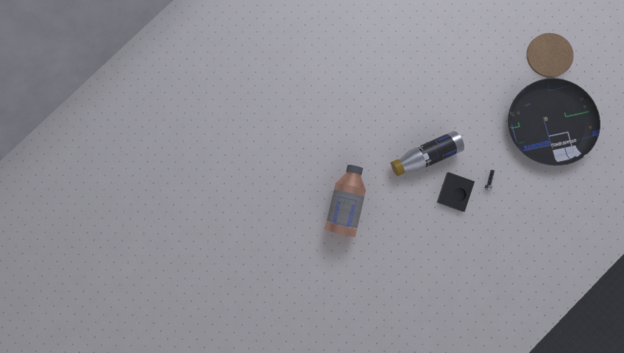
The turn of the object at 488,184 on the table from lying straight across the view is 74 degrees.
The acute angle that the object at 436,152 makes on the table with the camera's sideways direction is 24 degrees.
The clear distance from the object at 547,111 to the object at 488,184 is 2.3 inches.
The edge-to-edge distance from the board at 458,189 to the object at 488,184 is 0.9 inches.
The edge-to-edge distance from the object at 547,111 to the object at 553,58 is 0.7 inches.
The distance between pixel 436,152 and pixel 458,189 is 3.7 inches.
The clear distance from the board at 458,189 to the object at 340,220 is 5.6 inches.
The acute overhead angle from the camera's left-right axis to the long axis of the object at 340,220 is 76 degrees.
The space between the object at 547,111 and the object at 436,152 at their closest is 3.9 inches.
